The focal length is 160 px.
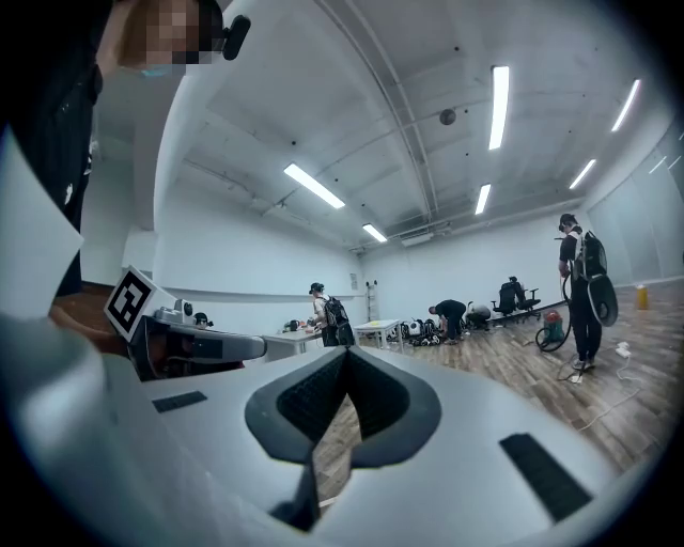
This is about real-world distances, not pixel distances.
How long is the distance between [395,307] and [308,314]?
9.534ft

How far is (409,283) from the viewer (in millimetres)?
4899

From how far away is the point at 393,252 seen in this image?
5.34m

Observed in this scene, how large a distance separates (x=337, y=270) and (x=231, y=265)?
2.87 metres

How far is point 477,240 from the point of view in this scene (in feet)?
12.75

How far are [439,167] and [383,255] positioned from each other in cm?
332.5

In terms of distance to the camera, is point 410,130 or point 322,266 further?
point 322,266

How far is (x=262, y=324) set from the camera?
8.652 feet

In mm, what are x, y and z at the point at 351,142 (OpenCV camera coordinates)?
(41, -1829, 2074)

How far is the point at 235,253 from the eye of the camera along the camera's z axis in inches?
97.04

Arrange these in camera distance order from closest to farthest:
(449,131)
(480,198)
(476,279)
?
1. (449,131)
2. (480,198)
3. (476,279)

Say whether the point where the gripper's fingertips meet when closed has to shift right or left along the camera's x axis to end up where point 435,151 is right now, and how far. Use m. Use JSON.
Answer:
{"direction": "right", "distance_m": 1.618}

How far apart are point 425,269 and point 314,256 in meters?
3.32

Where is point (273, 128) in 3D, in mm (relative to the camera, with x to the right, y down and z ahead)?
(-1002, -1813, 1648)

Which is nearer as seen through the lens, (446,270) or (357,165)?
(357,165)

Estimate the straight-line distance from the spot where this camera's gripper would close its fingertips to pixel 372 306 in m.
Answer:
5.70

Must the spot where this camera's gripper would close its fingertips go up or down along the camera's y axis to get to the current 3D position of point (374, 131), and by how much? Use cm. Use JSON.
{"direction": "up", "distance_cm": 197.4}

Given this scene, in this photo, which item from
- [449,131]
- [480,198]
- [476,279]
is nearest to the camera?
[449,131]

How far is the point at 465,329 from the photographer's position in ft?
11.53

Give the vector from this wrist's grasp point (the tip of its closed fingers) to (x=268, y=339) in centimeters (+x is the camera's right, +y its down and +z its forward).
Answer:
(-134.9, 121.9, 233.6)

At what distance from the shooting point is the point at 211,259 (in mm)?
2102

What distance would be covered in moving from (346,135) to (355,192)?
1.34m

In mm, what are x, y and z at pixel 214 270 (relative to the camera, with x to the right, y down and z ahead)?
(-2121, 96, 2119)

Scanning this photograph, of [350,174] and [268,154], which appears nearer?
[268,154]

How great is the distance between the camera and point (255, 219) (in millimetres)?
2882

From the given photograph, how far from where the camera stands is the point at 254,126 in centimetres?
152.7

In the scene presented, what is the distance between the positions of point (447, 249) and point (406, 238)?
50.63 inches
